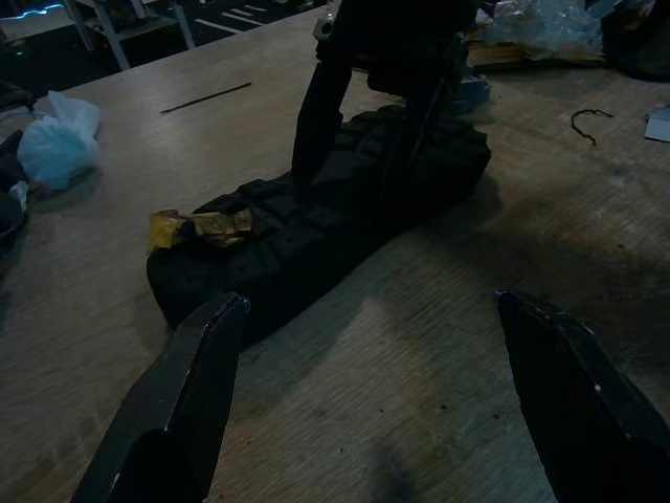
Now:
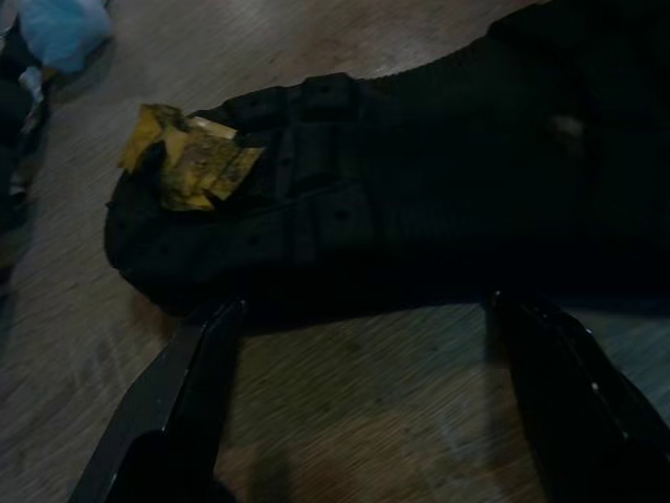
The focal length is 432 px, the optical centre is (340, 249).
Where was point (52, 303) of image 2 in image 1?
[28, 384]
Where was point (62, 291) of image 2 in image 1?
[39, 374]
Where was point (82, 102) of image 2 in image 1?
[64, 214]
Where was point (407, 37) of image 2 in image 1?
hidden
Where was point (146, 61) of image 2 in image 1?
[132, 189]
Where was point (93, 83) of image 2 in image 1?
[76, 200]
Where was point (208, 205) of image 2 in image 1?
moved
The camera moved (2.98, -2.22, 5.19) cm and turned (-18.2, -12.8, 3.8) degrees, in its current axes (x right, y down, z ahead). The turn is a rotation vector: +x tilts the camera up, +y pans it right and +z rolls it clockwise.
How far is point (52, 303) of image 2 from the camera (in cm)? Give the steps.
Same point in image 1: (28, 384)
Lens distortion: small
With the camera's turn undone = (28, 384) rotated by (18.2, 12.8, -3.8) degrees = (171, 249)
Shift in x = 171 - 52 = 119 px
Pixels from centre = 171 - 340 = -169 px
Depth = (focal length * move right - pixels from centre * move ahead) / shift = (432 * 2.98 - (-169) * 5.19) / 119 = (1287.36 - (-877.11)) / 119 = 2164.47 / 119 = 18.2 cm
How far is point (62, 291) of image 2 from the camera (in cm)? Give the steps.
Same point in image 1: (39, 374)
Lens distortion: small
With the camera's turn undone = (39, 374) rotated by (18.2, 12.8, -3.8) degrees = (177, 241)
Shift in x = 177 - 62 = 115 px
Pixels from centre = 177 - 340 = -163 px
Depth = (focal length * move right - pixels from centre * move ahead) / shift = (432 * 2.98 - (-163) * 5.19) / 115 = (1287.36 - (-845.97)) / 115 = 2133.33 / 115 = 18.6 cm
